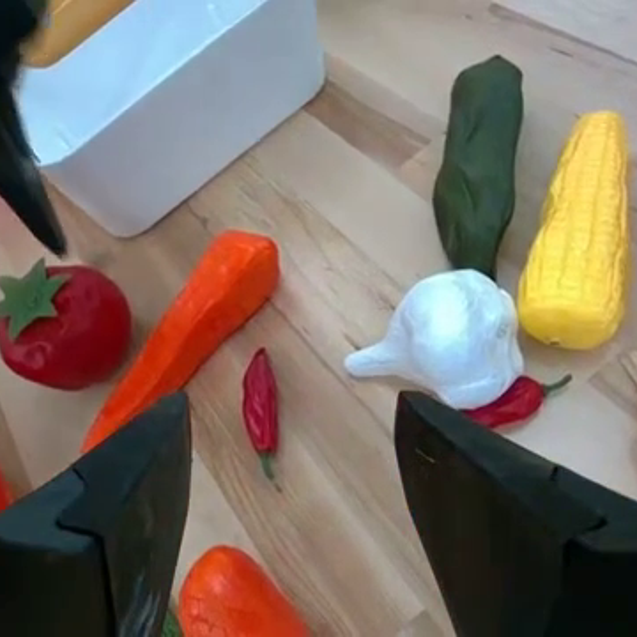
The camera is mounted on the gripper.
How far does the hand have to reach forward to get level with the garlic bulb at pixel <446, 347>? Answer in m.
0.10
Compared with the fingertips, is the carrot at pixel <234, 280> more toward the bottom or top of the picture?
Top.
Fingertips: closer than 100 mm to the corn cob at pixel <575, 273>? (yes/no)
No.
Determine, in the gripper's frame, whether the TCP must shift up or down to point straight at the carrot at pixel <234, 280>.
down
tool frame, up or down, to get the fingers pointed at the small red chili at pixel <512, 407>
down
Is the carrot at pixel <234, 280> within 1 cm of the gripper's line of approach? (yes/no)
No.
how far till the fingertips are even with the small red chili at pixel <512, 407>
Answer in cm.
11
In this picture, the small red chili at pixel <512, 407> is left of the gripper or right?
right
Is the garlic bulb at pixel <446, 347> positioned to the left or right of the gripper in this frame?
right
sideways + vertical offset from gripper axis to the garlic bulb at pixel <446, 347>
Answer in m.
0.07 right / 0.03 down
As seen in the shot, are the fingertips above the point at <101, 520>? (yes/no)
Yes.
